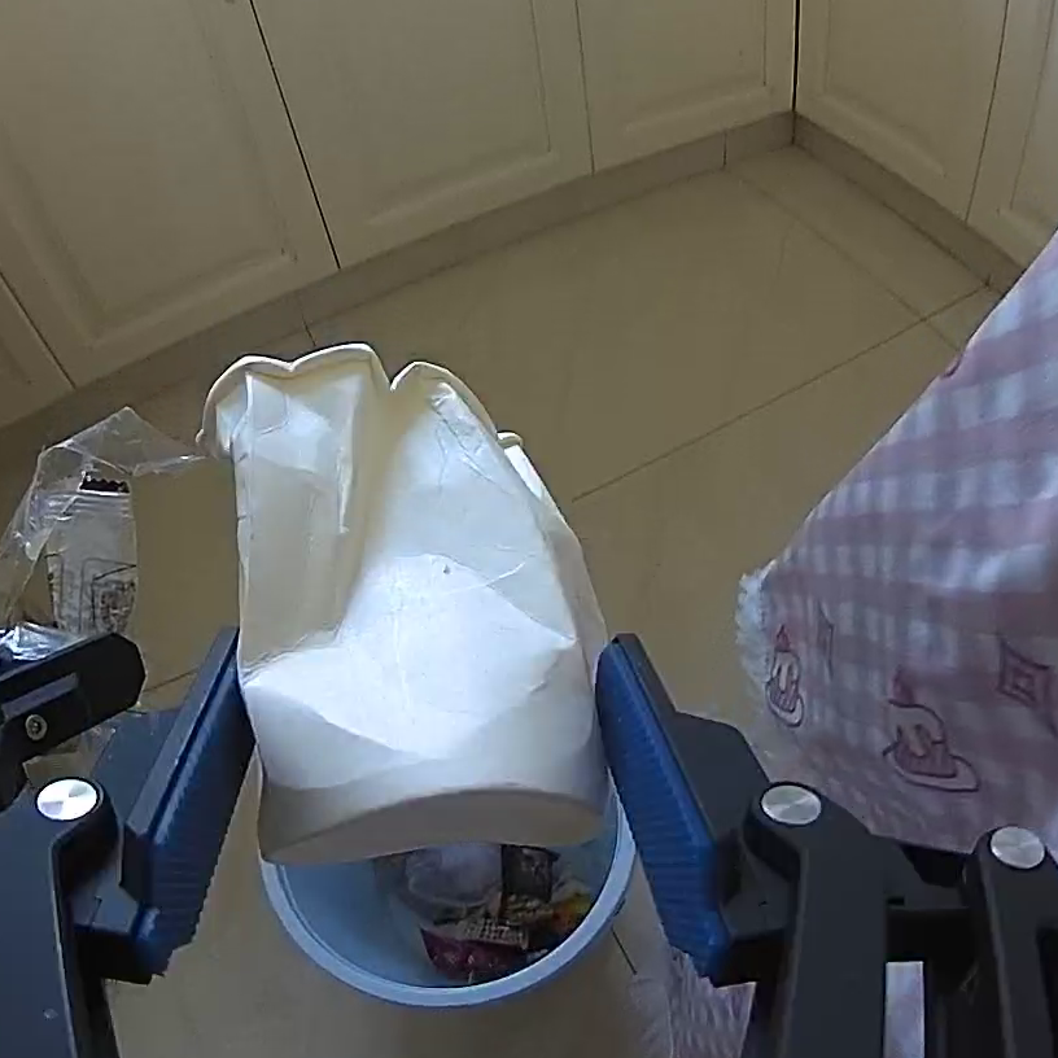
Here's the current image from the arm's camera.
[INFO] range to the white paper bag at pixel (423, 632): 4 in
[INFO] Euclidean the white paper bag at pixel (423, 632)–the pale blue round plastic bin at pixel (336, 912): 20 in
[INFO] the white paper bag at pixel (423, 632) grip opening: 2 in
